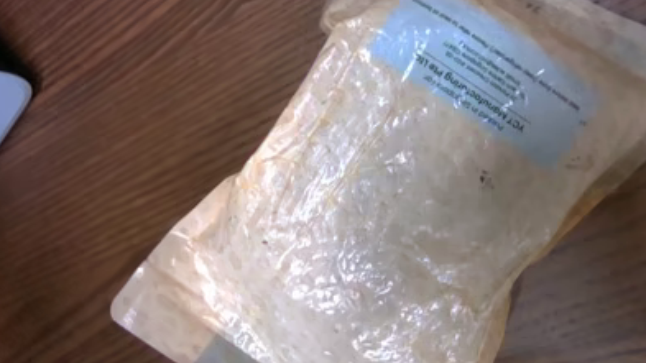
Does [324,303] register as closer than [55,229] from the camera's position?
Yes

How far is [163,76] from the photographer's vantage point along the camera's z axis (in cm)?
27.8

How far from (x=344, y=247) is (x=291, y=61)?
9.4cm

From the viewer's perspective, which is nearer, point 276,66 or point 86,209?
point 276,66

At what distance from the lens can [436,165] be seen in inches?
7.51

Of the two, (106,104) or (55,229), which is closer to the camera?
(106,104)

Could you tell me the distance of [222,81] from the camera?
0.872 feet

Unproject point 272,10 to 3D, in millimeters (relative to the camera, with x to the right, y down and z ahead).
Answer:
(-22, -76, 249)

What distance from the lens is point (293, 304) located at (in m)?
0.21

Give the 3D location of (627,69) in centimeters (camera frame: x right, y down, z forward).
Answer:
(11.2, -4.2, 18.6)

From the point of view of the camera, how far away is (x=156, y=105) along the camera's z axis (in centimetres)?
28.3

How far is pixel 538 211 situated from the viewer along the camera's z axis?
187 mm

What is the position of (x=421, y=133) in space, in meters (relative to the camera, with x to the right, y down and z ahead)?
(0.036, -0.017, 0.189)

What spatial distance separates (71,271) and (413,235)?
0.735 feet

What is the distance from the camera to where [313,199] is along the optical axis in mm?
201

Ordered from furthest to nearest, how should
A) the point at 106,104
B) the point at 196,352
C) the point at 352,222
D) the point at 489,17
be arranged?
the point at 106,104 > the point at 196,352 > the point at 352,222 > the point at 489,17

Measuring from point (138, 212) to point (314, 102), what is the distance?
0.495 ft

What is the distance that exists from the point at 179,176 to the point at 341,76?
0.13 metres

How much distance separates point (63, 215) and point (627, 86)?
11.63 inches

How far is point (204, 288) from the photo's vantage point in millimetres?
234

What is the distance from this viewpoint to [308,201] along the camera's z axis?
0.20 m

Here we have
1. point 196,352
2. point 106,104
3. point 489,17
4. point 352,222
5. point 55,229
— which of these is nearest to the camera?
point 489,17

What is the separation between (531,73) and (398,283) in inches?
3.57
